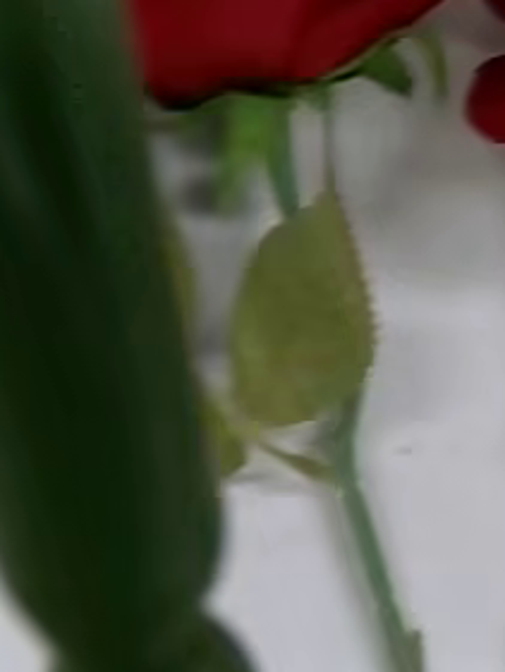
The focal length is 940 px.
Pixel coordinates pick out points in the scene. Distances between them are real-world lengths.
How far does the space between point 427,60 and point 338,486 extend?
10.2 cm

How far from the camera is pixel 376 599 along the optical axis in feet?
0.739

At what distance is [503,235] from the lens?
22.5 centimetres

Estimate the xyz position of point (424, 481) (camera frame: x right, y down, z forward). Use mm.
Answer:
(42, 36, 226)

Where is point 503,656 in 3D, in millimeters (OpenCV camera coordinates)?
(64, 82, 230)

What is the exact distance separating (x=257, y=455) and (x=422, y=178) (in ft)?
0.250

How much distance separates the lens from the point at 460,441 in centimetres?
22.6

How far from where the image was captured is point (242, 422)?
0.201 m

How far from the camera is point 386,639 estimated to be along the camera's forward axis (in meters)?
0.227

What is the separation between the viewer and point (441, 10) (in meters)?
0.221

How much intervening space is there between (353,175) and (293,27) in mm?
61

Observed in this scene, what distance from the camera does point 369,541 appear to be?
0.224 metres

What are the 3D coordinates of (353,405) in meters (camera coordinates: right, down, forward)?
(0.023, 0.016, 0.215)

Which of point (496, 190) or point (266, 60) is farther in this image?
point (496, 190)

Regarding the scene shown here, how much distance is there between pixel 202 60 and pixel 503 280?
0.095m

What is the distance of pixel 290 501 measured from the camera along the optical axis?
225mm

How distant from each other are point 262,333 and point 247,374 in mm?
10

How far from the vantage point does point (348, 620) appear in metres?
0.228

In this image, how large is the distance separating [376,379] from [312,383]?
0.117 ft
